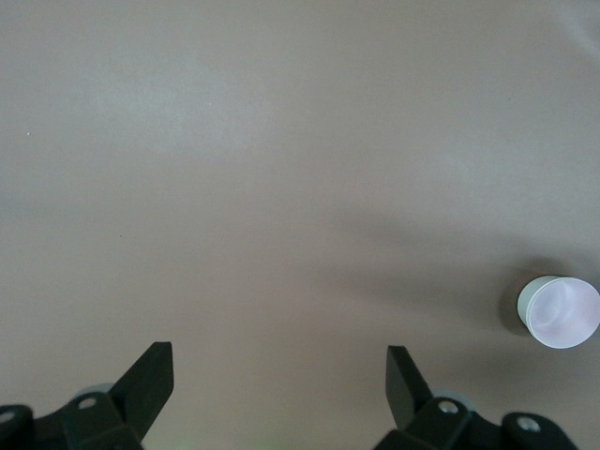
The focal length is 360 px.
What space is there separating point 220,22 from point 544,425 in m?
0.598

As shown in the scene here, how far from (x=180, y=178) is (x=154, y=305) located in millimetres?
219

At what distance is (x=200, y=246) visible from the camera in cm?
59.5

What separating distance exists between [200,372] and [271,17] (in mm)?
589

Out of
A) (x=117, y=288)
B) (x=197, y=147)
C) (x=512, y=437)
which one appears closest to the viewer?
(x=512, y=437)

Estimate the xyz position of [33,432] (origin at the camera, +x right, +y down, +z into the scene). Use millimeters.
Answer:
(-74, 56, 99)

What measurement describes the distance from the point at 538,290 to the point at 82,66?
31.02 inches

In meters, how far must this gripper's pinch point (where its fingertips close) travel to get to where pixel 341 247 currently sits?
0.444

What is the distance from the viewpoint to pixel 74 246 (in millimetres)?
590

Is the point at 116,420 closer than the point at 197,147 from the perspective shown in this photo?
Yes

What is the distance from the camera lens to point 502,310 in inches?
24.64

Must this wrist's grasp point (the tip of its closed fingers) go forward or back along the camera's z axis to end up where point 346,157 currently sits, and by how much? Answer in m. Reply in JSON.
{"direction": "forward", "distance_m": 0.412}

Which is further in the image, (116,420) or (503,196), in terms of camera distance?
(503,196)

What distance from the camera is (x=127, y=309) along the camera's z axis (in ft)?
2.006

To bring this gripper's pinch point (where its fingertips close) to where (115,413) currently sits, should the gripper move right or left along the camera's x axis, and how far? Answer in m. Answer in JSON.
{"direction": "left", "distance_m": 0.042}

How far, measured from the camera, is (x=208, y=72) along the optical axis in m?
0.548

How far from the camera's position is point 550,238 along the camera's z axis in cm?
60.7

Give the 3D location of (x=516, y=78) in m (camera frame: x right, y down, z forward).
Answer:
(0.332, -0.235, 0.561)

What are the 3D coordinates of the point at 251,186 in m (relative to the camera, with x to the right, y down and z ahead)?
(-0.082, -0.069, 0.580)

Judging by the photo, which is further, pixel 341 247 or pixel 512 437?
pixel 341 247

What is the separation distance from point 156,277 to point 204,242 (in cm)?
10.3

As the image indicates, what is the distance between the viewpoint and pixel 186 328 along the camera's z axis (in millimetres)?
619

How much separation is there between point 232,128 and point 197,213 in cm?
14.5

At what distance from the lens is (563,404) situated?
65.9cm

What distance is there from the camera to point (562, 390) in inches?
25.72

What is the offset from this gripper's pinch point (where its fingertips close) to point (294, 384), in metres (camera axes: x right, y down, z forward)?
(-0.004, 0.212, 0.474)

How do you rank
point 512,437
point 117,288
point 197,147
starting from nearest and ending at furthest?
point 512,437 < point 197,147 < point 117,288
